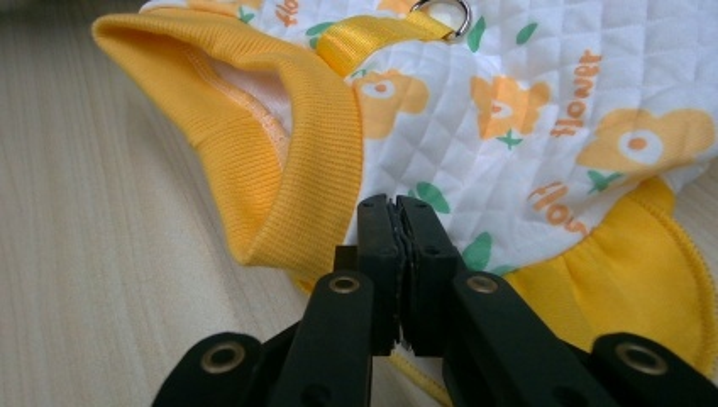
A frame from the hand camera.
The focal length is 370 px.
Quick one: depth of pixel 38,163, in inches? 6.1
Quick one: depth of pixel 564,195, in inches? 3.7
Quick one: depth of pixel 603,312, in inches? 3.4
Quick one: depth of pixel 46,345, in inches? 4.7
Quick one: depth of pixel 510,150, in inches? 4.2
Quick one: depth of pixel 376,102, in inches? 3.8
